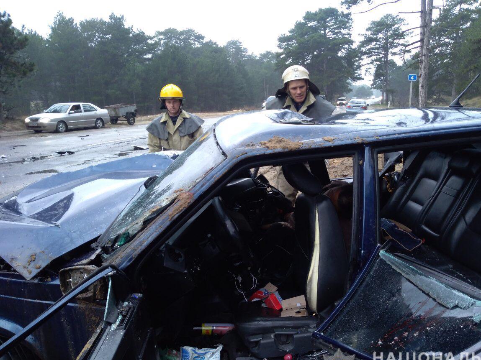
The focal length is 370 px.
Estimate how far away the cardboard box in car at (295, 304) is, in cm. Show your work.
Endpoints: (280, 312), (307, 312)
Physical size ≈ 15.9 cm
Size in the image = 307 - 280 = 27 px
Distance = focal length × physical size / size in the image = 370 × 15.9 / 27 = 217.9 cm
